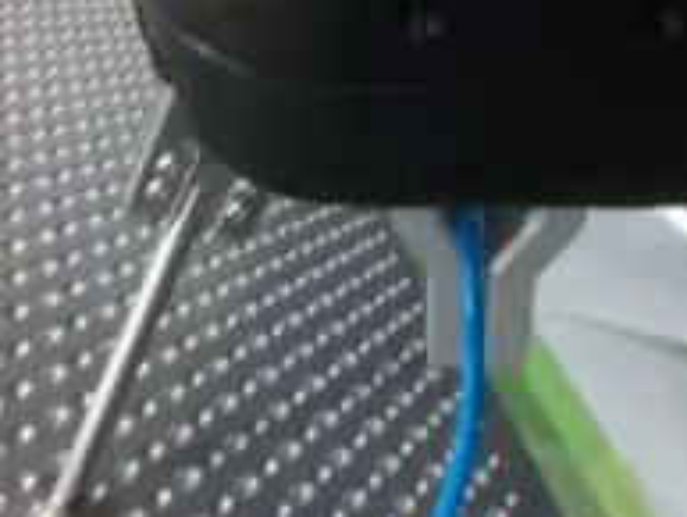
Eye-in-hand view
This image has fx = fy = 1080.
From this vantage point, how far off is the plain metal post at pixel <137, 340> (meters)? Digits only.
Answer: 0.275
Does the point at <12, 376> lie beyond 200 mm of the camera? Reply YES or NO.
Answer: YES
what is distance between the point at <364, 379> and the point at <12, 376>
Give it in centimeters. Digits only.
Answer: 14.0
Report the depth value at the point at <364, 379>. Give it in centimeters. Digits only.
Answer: 42.9
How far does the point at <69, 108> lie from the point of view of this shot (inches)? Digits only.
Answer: 20.3
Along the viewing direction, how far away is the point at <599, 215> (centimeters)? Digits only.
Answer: 77.2
